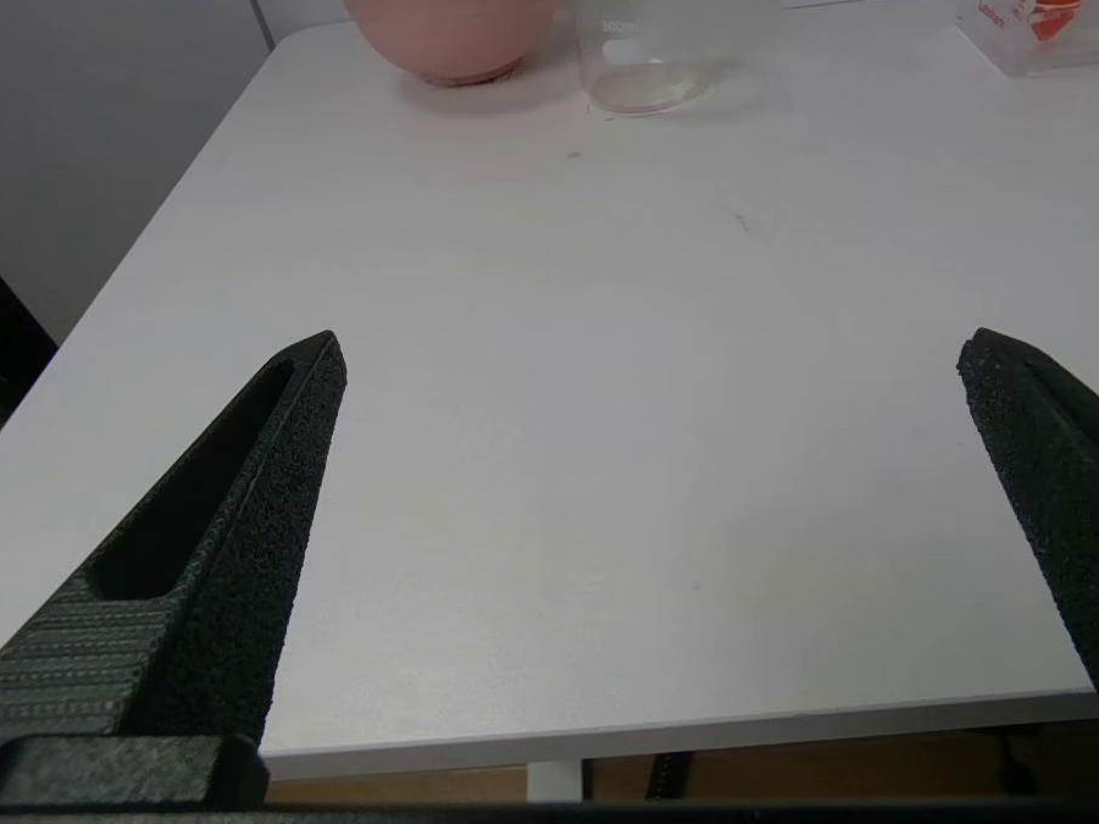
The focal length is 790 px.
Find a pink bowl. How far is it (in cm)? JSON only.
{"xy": [454, 4], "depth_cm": 44.8}
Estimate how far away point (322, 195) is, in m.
0.429
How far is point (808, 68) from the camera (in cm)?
45.3
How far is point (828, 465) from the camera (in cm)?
26.3
